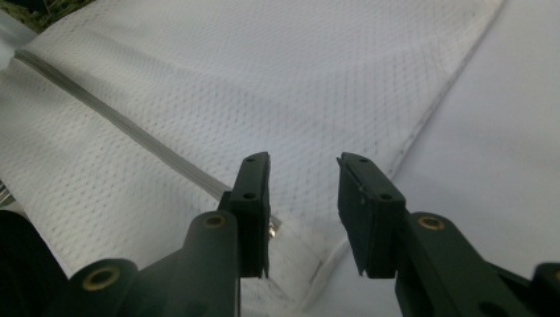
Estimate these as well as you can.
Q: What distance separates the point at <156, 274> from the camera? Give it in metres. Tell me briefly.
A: The point at <156, 274> sits 0.056 metres from the camera.
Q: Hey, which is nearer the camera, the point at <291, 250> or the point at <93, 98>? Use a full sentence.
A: Weighing the point at <291, 250> against the point at <93, 98> for camera distance, the nearer is the point at <291, 250>.
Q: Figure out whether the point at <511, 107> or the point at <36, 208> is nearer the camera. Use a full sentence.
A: In the depth comparison of the point at <36, 208> and the point at <511, 107>, the closer one is the point at <511, 107>.
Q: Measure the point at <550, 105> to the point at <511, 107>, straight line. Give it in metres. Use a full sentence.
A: The point at <511, 107> lies at a distance from the point at <550, 105> of about 0.019 metres.
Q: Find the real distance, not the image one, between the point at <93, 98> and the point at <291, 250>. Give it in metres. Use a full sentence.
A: The vector from the point at <93, 98> to the point at <291, 250> has a length of 0.223 metres.
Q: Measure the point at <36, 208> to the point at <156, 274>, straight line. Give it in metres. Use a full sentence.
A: A straight line from the point at <36, 208> to the point at <156, 274> would be 0.212 metres long.
